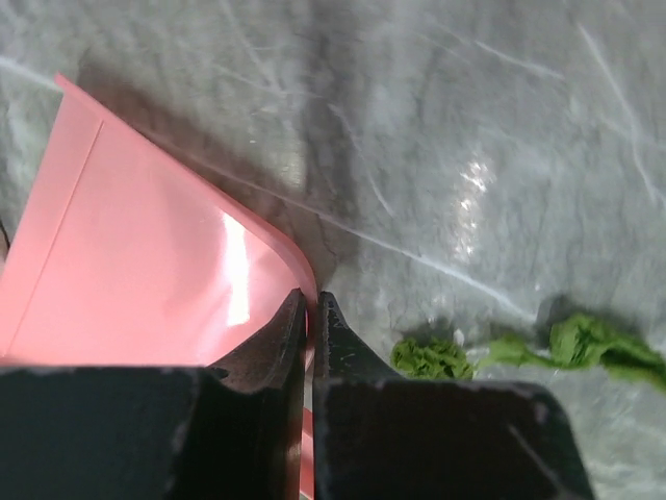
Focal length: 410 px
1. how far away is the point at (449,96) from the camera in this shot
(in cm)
It's about 13.6 cm away.
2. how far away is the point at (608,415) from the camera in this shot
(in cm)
It's about 18.7 cm away.
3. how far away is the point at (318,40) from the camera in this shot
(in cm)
It's about 13.3 cm away.
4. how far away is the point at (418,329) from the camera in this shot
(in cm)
It's about 17.6 cm away.
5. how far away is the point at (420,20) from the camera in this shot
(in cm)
It's about 12.8 cm away.
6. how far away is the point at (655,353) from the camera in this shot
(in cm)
It's about 15.5 cm away.
